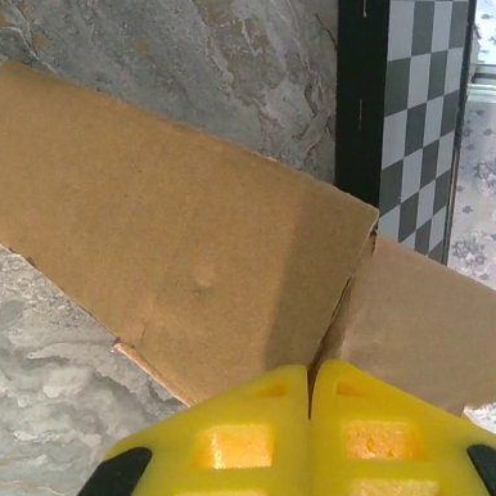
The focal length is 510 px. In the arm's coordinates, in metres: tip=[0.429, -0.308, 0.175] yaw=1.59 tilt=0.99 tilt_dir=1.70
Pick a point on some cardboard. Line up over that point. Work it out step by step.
Cardboard: at (206, 251)
Spot straight below the gripper: (177, 335)
Gap right in the picture ≈ 0.012 m
Gap up in the picture ≈ 0.015 m
Picture right, in the arm's axes = (cos(yaw), sin(yaw)) = (cos(1.59), sin(1.59)) = (-0.019, 1.000)
Picture up, in the arm's axes = (-sin(yaw), cos(yaw)) = (-1.000, -0.019)
Move = gap right · picture right + gap up · picture up = 0.012 · (-0.019, 1.000) + 0.015 · (-1.000, -0.019) = (-0.015, 0.012) m
Goal = tip + move = (0.429, -0.308) + (-0.015, 0.012) = (0.414, -0.296) m
Length of the move = √((-0.015)² + 0.012²) = 0.019 m
Already lined up (within 0.02 m)? 0.019 < 0.02, so yes
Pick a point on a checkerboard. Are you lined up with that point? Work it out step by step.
Checkerboard: at (425, 10)
Spot straight below the gripper: (177, 335)
Gap right in the picture ≈ 0.334 m
Gap up in the picture ≈ 0.070 m
Picture right, in the arm's axes = (cos(yaw), sin(yaw)) = (cos(1.59), sin(1.59)) = (-0.019, 1.000)
Picture up, in the arm's axes = (-sin(yaw), cos(yaw)) = (-1.000, -0.019)
Move = gap right · picture right + gap up · picture up = 0.334 · (-0.019, 1.000) + 0.070 · (-1.000, -0.019) = (-0.076, 0.333) m
Goal = tip + move = (0.429, -0.308) + (-0.076, 0.333) = (0.353, 0.025) m
Length of the move = √((-0.076)² + 0.333²) = 0.342 m
Lined up (within 0.02 m)? 0.342 ≥ 0.02, so no
